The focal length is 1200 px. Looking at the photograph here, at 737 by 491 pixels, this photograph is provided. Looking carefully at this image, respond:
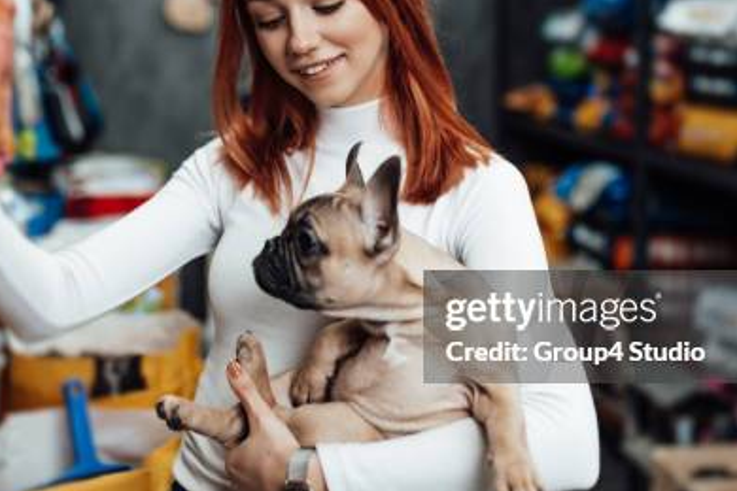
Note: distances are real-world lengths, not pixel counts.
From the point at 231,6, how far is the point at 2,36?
4.03 ft

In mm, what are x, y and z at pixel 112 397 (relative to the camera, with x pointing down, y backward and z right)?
(237, -1865, -398)

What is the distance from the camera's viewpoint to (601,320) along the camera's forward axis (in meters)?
0.92

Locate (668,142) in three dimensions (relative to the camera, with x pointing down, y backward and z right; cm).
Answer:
(-30, -346, 86)

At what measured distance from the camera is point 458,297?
83cm

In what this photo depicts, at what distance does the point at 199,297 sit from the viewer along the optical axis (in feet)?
9.76

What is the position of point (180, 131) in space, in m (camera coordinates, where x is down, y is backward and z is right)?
(-0.46, -4.82, -0.76)

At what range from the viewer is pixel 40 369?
1999 millimetres

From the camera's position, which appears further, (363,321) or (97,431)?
(97,431)

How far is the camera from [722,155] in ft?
10.1

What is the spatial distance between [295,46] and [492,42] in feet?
13.7

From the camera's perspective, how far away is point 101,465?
1.63 meters

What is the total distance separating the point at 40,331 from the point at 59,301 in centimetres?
3

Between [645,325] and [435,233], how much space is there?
18cm

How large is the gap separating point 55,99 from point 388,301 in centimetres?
250

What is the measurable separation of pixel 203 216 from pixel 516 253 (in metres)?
0.32

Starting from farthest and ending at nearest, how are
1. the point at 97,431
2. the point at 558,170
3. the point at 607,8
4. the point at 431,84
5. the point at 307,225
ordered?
the point at 558,170
the point at 607,8
the point at 97,431
the point at 431,84
the point at 307,225

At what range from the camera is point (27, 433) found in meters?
1.82

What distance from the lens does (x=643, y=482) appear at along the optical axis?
3.56 m

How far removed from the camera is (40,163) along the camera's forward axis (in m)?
3.44

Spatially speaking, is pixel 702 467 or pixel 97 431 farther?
pixel 702 467

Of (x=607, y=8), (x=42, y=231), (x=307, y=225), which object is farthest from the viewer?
(x=607, y=8)

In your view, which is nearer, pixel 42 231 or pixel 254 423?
pixel 254 423
